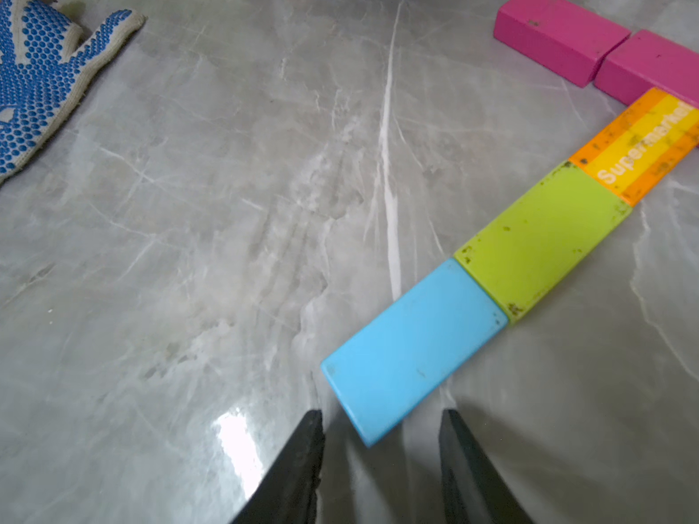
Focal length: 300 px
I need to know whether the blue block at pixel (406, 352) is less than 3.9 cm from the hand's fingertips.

yep

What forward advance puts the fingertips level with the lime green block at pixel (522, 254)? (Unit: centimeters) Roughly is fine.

3 cm

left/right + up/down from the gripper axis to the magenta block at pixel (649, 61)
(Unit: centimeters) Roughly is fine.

12 cm to the right, then 10 cm up

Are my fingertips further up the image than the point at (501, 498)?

yep

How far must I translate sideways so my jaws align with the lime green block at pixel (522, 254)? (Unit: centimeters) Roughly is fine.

5 cm to the right

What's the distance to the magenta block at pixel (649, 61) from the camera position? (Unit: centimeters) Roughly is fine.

14 cm

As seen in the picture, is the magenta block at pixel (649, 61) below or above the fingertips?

above

